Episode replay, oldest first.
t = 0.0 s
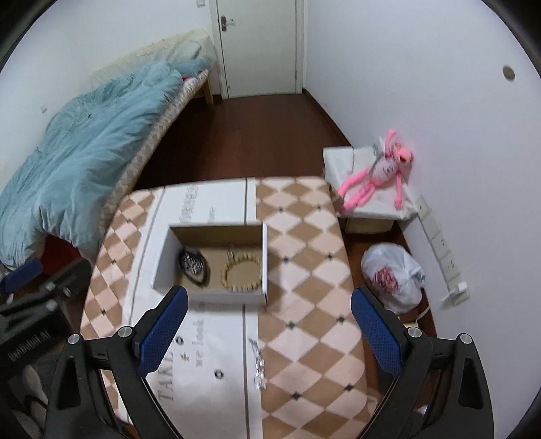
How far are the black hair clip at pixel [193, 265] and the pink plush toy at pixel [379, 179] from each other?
79.1 cm.

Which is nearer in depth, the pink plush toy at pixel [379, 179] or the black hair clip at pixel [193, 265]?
The black hair clip.

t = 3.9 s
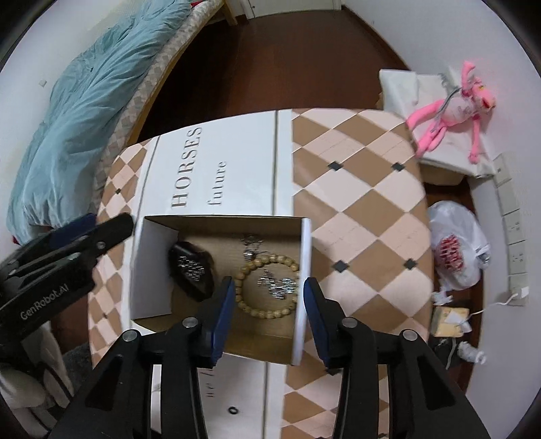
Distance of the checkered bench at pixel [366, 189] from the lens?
22.5 cm.

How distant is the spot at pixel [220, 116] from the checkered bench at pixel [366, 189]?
90.8 cm.

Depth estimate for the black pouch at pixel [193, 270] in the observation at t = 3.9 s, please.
23.8 cm.

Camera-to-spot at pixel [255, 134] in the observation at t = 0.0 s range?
147.7 cm.

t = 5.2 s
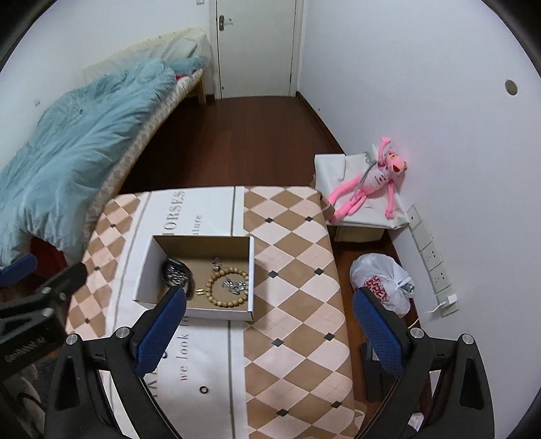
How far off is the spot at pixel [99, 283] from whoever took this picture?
32.2 cm.

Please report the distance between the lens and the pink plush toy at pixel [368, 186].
79.5 cm.

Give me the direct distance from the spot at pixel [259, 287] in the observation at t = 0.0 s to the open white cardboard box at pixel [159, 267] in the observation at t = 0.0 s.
17.4 cm.

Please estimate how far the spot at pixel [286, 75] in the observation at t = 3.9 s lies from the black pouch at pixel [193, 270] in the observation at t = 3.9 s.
108.9 cm.

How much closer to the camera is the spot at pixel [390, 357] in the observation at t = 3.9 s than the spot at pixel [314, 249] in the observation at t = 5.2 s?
33.1 cm.

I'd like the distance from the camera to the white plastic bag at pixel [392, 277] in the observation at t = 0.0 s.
60.3 cm.

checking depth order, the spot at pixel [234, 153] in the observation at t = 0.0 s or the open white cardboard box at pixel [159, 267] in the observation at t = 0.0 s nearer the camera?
The open white cardboard box at pixel [159, 267] in the observation at t = 0.0 s.

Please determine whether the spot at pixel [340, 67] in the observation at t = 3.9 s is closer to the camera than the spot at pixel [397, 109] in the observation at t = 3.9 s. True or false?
False.

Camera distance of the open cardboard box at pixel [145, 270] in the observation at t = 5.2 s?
29.0 cm.

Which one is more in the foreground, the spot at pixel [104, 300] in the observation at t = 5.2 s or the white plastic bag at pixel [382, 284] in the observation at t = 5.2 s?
The spot at pixel [104, 300] in the observation at t = 5.2 s.

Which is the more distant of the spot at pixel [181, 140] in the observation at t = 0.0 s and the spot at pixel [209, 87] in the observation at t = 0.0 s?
The spot at pixel [209, 87] in the observation at t = 0.0 s.

